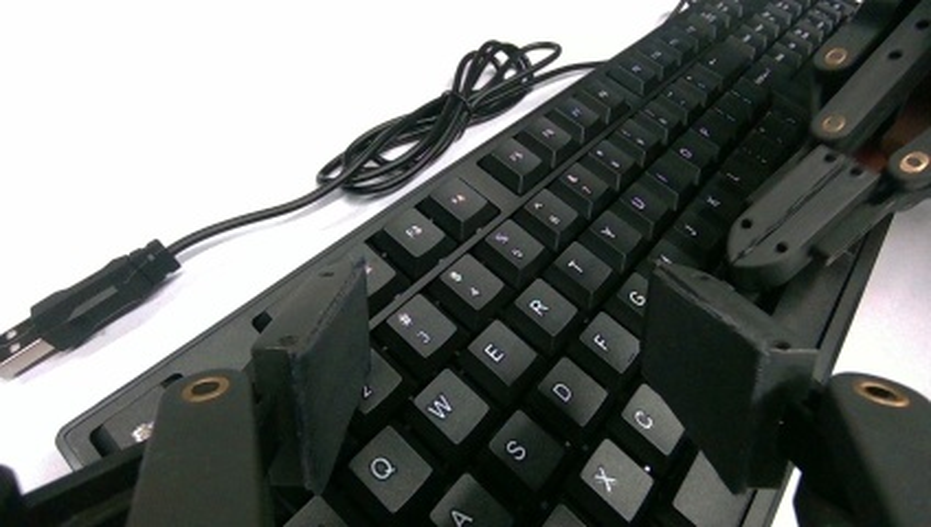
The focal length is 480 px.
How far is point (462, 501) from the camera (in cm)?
9.8
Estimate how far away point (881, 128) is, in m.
0.14
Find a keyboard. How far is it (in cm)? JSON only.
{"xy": [514, 429], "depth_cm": 10.8}
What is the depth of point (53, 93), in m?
0.17
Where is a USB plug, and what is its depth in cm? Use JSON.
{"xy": [86, 306], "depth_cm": 12.0}
